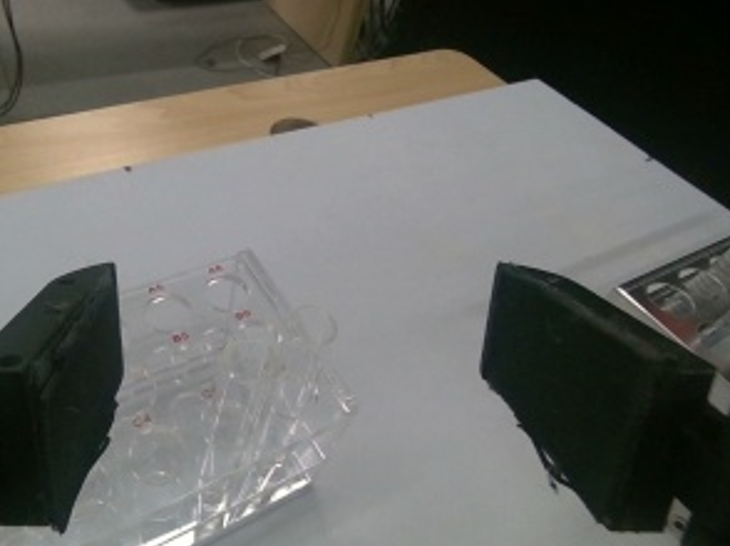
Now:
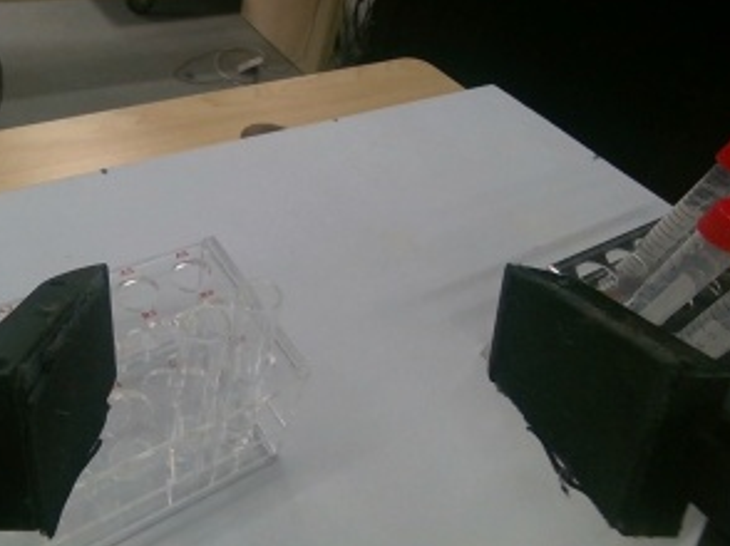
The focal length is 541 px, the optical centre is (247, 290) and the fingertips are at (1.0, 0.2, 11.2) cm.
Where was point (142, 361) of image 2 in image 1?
[172, 389]
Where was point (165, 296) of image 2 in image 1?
[197, 316]
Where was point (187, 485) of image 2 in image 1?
[217, 520]
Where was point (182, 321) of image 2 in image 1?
[216, 345]
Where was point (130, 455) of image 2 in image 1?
[159, 491]
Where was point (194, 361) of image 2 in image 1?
[230, 391]
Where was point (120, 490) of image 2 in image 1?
[148, 526]
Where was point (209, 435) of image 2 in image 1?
[245, 471]
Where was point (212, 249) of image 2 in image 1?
[247, 263]
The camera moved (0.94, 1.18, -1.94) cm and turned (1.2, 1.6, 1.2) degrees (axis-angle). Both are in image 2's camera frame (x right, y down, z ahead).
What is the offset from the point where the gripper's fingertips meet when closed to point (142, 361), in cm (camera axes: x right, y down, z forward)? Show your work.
Match in image 1: (172, 389)
Lens distortion: small
Corrected for the turn = (172, 389) rotated by (-1.2, -1.6, -1.2) degrees = (158, 403)
Disparity in y = 403 − 361 = 42 px
Pixels from centre = 403 − 290 = 113 px
Depth = (focal length × move down − pixels from centre × move ahead) / disparity = (541 × 1.18 − 113 × (-1.94)) / 42 = (638.38 − (-219.22)) / 42 = 857.6 / 42 = 20.4 cm
Right of the camera = (x − centre x) × depth / focal length = (142 − 247) × 20.4 / 541 = -4.0 cm
Down from the camera = (y − centre y) × depth / focal length = (361 − 290) × 20.4 / 541 = 2.7 cm
From the fingertips = (right, down, depth) − fingertips = (-4.0, 2.7, 20.4) − (1.0, 0.2, 11.2) = (-5.0, 2.5, 9.2) cm
Between the fingers? no
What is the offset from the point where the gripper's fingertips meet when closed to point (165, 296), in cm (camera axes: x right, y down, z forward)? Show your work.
Match in image 1: (197, 316)
Lens distortion: small
Corrected for the turn = (197, 316) rotated by (-1.2, -1.6, -1.2) degrees = (182, 329)
Disparity in y = 329 − 296 = 33 px
Pixels from centre = 329 − 290 = 39 px
Depth = (focal length × move down − pixels from centre × move ahead) / disparity = (541 × 1.18 − 39 × (-1.94)) / 33 = (638.38 − (-75.66)) / 33 = 714.04 / 33 = 21.6 cm
Right of the camera = (x − centre x) × depth / focal length = (165 − 247) × 21.6 / 541 = -3.3 cm
Down from the camera = (y − centre y) × depth / focal length = (296 − 290) × 21.6 / 541 = 0.2 cm
From the fingertips = (right, down, depth) − fingertips = (-3.3, 0.2, 21.6) − (1.0, 0.2, 11.2) = (-4.3, 0.0, 10.4) cm
Between the fingers? no
